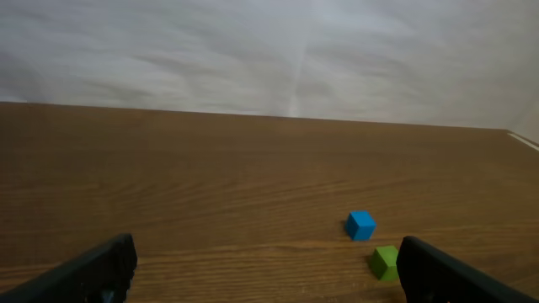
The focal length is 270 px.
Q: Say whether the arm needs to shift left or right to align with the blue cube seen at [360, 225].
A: right
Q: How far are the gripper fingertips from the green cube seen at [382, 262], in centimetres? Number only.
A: 26.9
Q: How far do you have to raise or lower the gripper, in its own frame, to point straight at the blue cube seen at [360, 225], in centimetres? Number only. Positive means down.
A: 16.6
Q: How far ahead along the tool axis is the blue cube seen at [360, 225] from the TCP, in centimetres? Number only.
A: 20.6
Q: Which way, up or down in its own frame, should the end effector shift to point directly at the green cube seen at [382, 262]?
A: down
